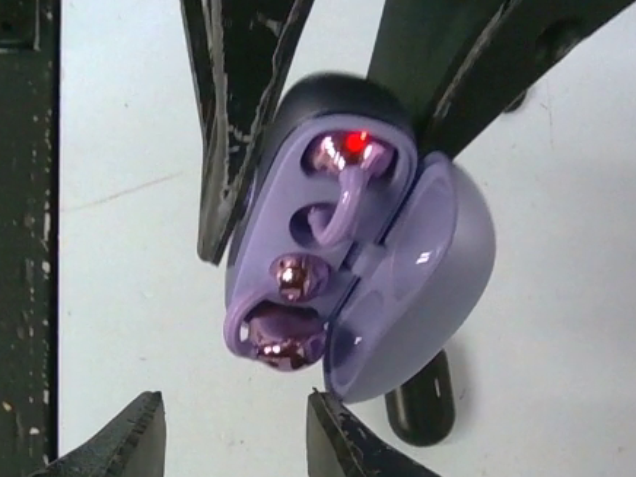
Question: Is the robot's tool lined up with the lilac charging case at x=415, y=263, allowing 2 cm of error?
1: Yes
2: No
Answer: 2: No

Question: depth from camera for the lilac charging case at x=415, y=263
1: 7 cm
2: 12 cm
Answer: 2: 12 cm

